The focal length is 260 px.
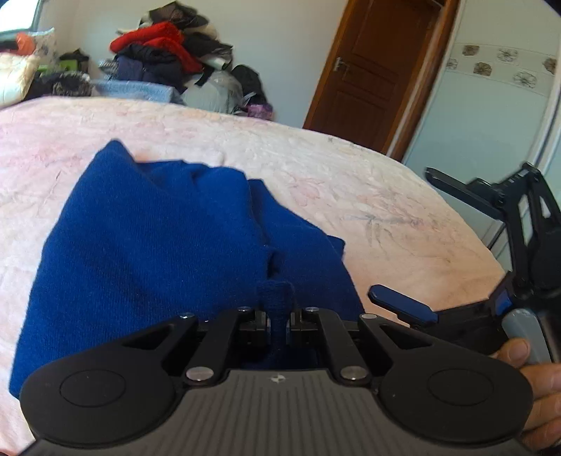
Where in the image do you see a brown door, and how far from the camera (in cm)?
(368, 74), 195.7 cm

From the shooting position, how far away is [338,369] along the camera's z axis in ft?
0.199

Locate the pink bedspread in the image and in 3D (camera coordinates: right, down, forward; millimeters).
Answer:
(368, 182), at (182, -100, 493)

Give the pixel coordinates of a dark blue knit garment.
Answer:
[158, 239]

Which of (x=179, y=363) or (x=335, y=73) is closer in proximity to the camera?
(x=179, y=363)

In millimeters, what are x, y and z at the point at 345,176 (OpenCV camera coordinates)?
(133, -110, 487)

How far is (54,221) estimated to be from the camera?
0.606 feet

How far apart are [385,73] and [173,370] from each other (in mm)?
2630

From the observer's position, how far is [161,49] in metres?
1.197

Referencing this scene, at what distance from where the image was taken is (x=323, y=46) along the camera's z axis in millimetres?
1829

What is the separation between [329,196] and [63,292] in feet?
1.163

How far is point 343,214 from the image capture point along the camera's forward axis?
35.2 centimetres

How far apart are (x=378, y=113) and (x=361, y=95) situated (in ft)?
0.821

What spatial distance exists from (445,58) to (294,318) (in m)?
1.550

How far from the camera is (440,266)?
1.047 feet

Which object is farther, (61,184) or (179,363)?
(61,184)

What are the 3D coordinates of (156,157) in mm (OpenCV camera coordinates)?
(-170, -108, 337)

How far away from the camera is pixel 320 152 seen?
1.824 ft

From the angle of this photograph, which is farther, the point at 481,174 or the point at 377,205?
the point at 481,174

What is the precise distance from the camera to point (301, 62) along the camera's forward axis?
1.910m
